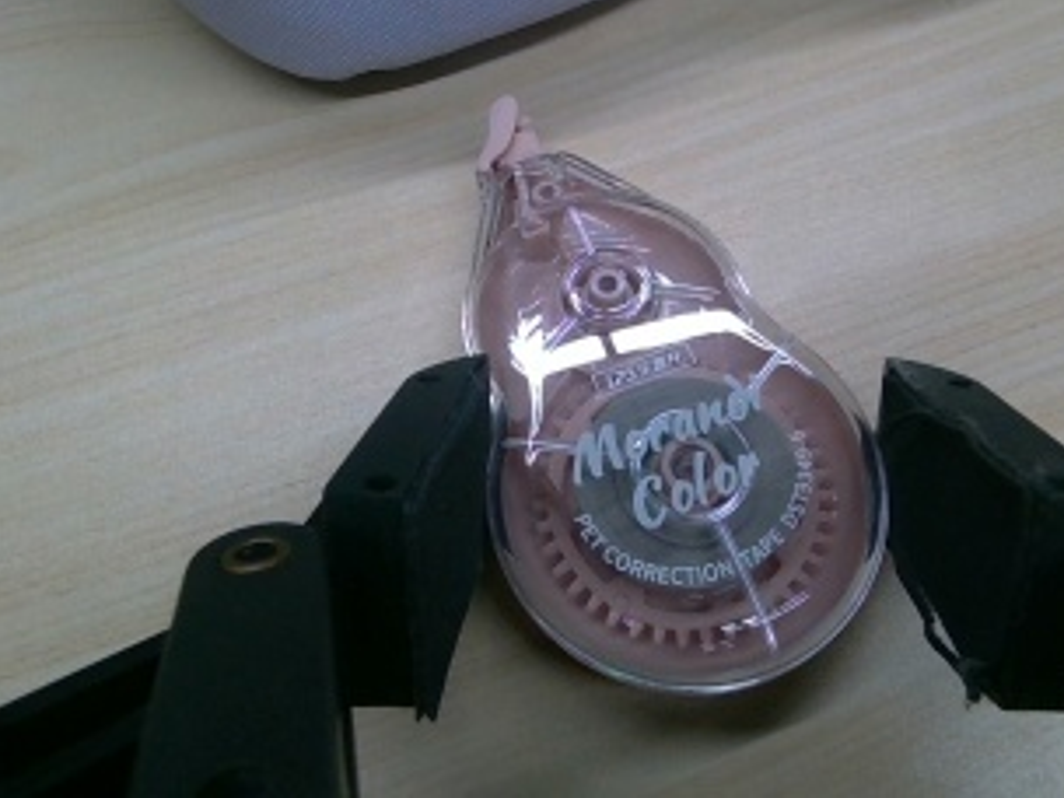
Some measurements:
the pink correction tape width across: 1.7 inches
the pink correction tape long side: 2.5 inches
